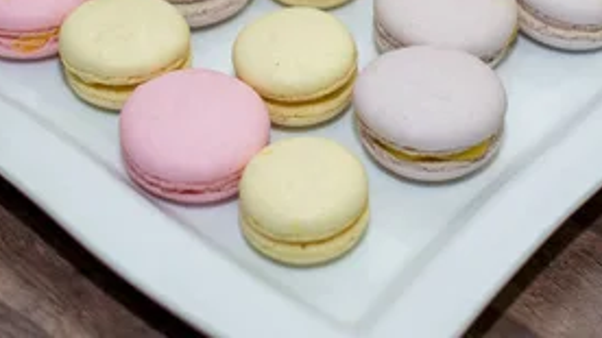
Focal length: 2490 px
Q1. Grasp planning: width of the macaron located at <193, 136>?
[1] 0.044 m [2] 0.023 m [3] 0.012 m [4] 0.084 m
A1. [1] 0.044 m

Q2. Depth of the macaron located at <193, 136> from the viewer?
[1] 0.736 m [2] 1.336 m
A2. [1] 0.736 m

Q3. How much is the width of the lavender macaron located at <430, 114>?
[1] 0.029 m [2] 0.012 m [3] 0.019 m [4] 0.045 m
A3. [4] 0.045 m

